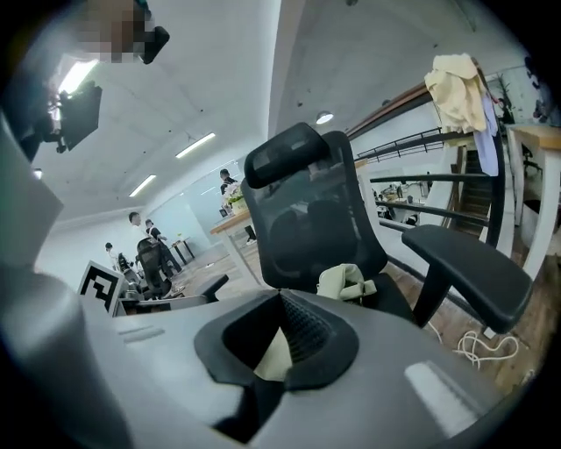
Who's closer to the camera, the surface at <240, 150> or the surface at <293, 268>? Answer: the surface at <293, 268>
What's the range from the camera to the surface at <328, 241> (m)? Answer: around 0.43 metres
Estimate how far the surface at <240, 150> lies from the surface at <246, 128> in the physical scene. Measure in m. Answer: around 0.75 metres
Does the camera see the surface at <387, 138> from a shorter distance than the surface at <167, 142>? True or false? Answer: false
